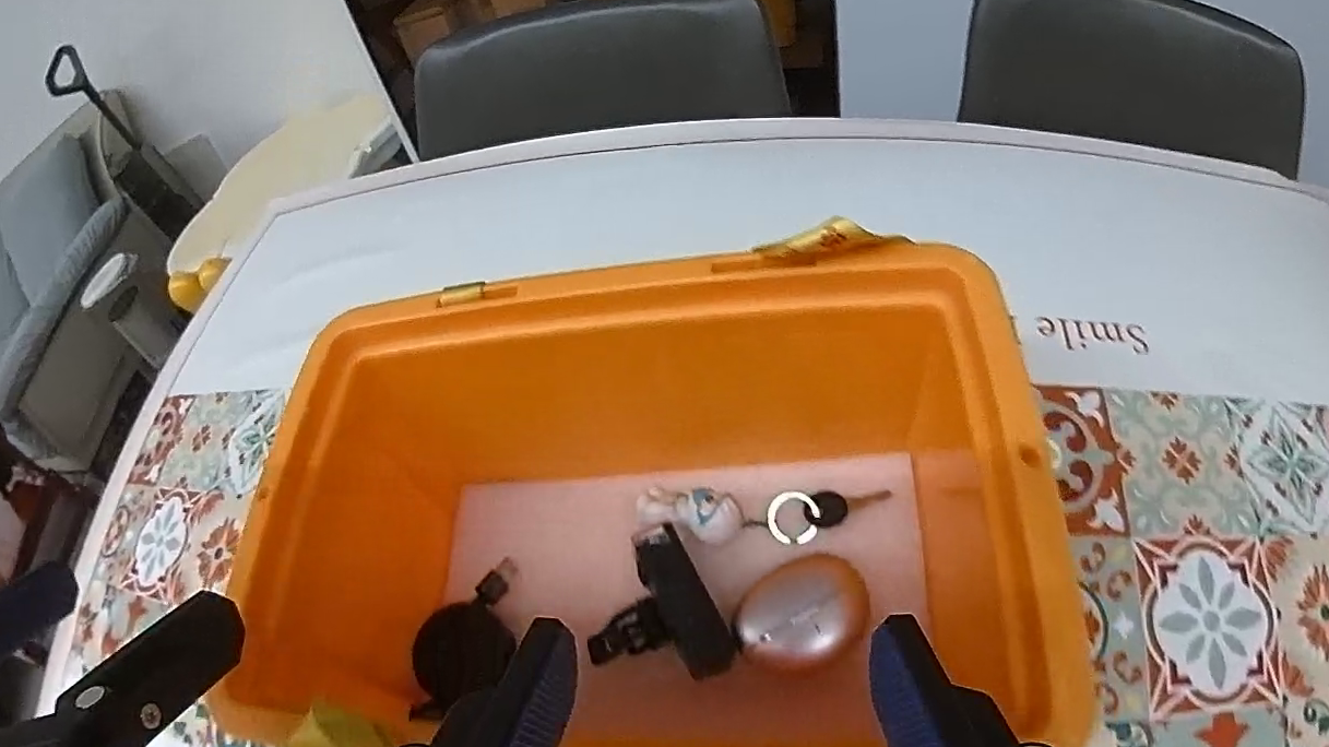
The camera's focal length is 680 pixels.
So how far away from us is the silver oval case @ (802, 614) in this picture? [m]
From the viewpoint of this photo, the silver oval case @ (802, 614) is 0.285 m away.
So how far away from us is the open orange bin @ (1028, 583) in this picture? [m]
From the viewpoint of this photo, the open orange bin @ (1028, 583) is 0.178 m away.
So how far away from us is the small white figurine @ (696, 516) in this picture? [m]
From the viewpoint of this photo, the small white figurine @ (696, 516) is 0.317 m away.
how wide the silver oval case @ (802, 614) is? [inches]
The real width of the silver oval case @ (802, 614) is roughly 2.4 in.
